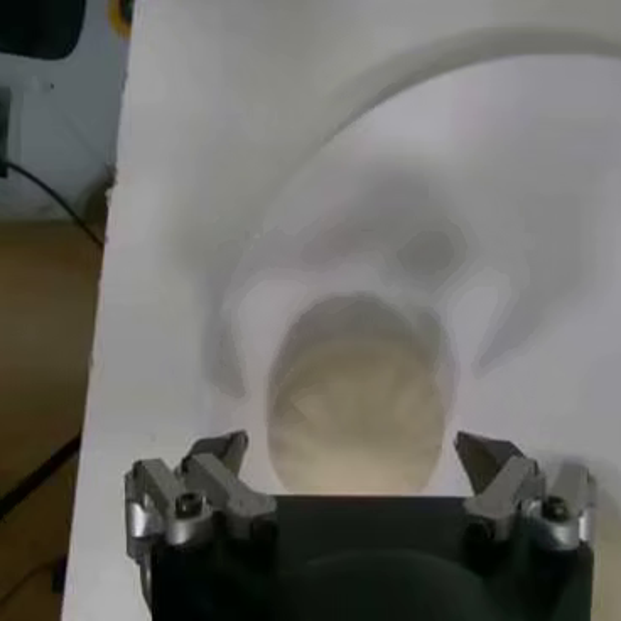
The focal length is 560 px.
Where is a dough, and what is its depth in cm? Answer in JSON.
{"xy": [356, 419], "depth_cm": 24.1}
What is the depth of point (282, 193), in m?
0.27
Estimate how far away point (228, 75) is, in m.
0.26
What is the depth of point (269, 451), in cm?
25.7
